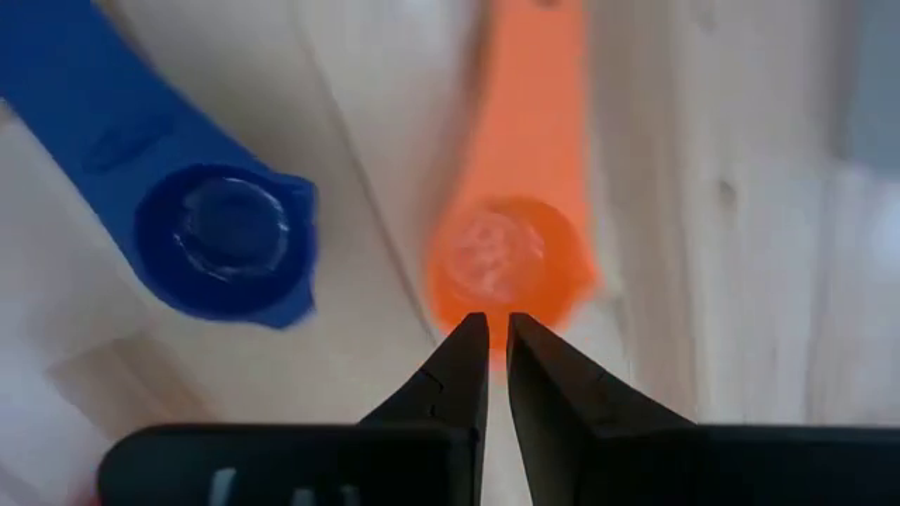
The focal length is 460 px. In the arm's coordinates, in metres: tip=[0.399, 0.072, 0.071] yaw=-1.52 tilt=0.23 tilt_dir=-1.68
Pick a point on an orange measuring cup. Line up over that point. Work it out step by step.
Orange measuring cup: at (511, 259)
Going straight down, the gripper lands at: (448, 245)
Gap right in the picture: about 0.023 m
Gap up in the picture: about -0.006 m
Picture right, in the arm's axes = (cos(yaw), sin(yaw)) = (cos(-1.52), sin(-1.52)) = (0.051, -0.999)
Picture up, in the arm's axes = (-sin(yaw), cos(yaw)) = (0.999, 0.051)
Move = gap right * picture right + gap up * picture up = 0.023 * (0.051, -0.999) + (-0.006) * (0.999, 0.051) = (-0.005, -0.023) m
Target = tip + move = (0.399, 0.072) + (-0.005, -0.023) = (0.394, 0.049) m
Length of the move = sqrt((-0.005)^2 + (-0.023)^2) = 0.024 m
Lined up already (within 0.02 m)? 0.024 >= 0.02, so no
